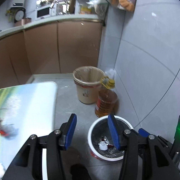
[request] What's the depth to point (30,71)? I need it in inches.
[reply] 36.7 in.
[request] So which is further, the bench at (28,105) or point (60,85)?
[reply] Point (60,85).
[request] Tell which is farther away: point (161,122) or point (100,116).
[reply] Point (100,116).
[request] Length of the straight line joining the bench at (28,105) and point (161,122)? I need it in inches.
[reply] 18.7 in.
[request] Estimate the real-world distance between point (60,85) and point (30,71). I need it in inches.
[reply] 19.6 in.
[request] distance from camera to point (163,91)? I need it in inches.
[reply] 8.9 in.
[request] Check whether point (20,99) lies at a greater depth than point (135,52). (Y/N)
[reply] N.
